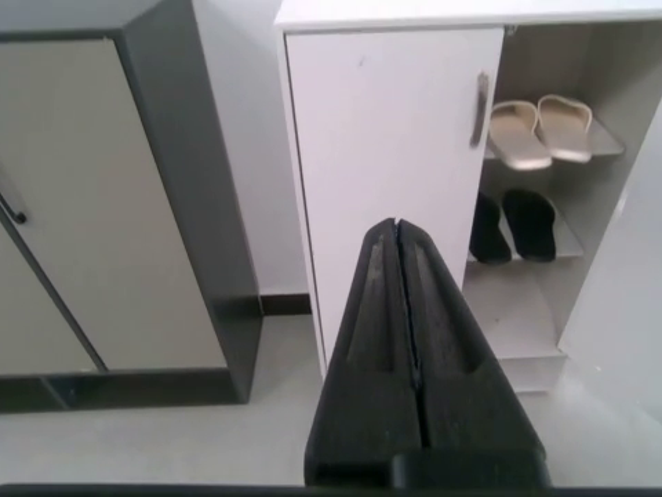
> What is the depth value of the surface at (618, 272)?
It's roughly 697 mm from the lens.
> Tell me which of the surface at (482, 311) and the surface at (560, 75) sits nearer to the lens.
The surface at (560, 75), I think.
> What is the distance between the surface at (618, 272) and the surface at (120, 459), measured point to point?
I'd say 995 mm.
